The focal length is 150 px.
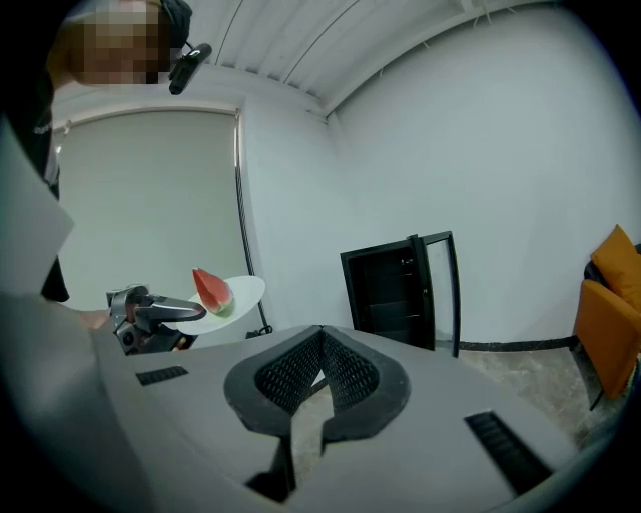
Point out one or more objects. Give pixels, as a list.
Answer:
- plate (238, 299)
- watermelon (211, 288)
- fridge (397, 286)

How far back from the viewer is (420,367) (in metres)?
0.05

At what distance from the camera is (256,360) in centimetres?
6.1

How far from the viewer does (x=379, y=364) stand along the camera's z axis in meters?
0.06

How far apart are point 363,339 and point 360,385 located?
0.03 meters

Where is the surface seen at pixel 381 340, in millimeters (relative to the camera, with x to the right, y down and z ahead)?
(36, 52, 82)

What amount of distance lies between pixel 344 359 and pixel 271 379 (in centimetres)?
4.1

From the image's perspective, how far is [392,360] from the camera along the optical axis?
6.1 centimetres

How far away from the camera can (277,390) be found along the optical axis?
0.06 metres

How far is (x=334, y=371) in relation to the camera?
0.278 feet

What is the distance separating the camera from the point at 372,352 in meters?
0.07

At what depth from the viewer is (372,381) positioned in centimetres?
5.7

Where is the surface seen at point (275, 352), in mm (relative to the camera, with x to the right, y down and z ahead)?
(-24, 51, 69)
